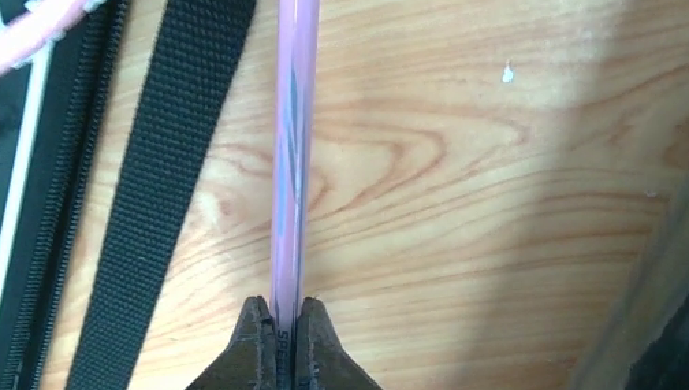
Is the point at (95,251) more than 85 mm from where the picture was taken?
[a] No [b] Yes
b
Does the point at (332,74) lie farther from the camera than the point at (51,366)?
[a] Yes [b] No
b
Please report the distance between the lens and the point at (491,223).
[a] 74 mm [b] 146 mm [c] 104 mm [d] 206 mm
b
What distance separates the point at (410,355) from the point at (95,251)?
[a] 27 mm [b] 91 mm [c] 50 mm
b
What's the camera's distance to the point at (245,383)?
[a] 41 mm [b] 29 mm [c] 87 mm [d] 60 mm
c
What's the depth to the point at (410,355)?
[a] 94 mm [b] 162 mm
b
How far from the camera would you say the point at (182,75) is?
[a] 216 mm [b] 135 mm
b
